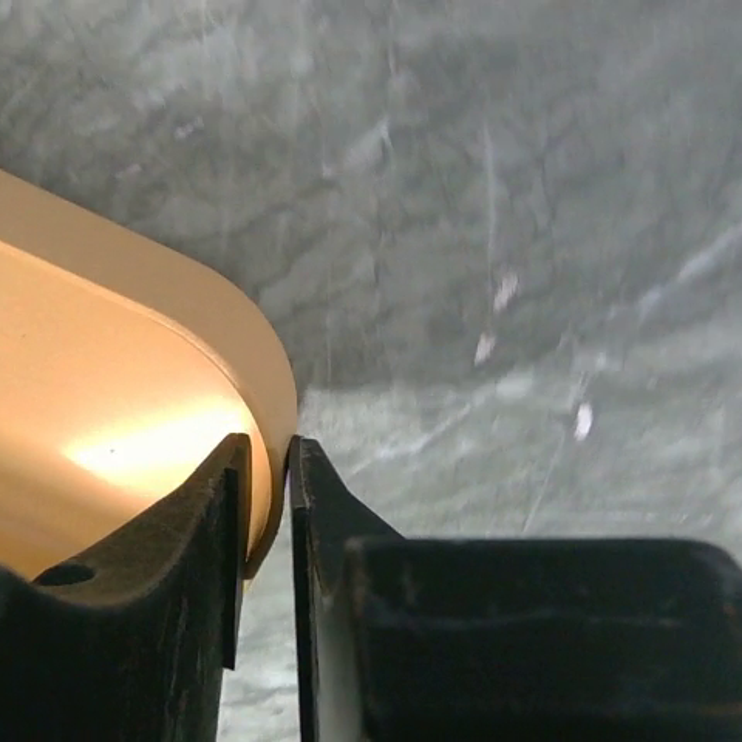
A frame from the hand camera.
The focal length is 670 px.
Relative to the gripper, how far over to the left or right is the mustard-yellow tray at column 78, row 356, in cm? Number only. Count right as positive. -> -5.0
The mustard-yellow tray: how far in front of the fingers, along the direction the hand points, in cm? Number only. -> 3.1
